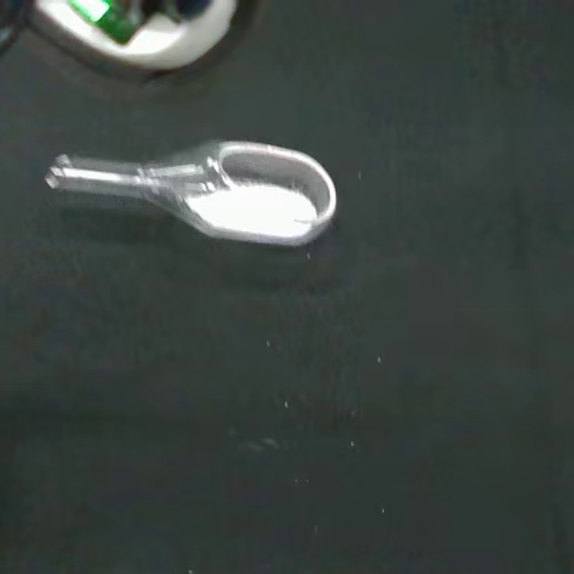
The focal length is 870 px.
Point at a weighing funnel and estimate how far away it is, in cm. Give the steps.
Pixel: (253, 200)
Opposite edges: (49, 170), (336, 202)
Size in pixels = √((336 - 49)² + (202 - 170)²) = 289 px
Physical size ≈ 11.1 cm
Depth = focal length · physical size / size in pixels = 870 · 11.1 / 289 = 33.4 cm
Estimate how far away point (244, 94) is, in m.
0.37
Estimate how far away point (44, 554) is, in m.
0.27
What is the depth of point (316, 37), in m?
0.39
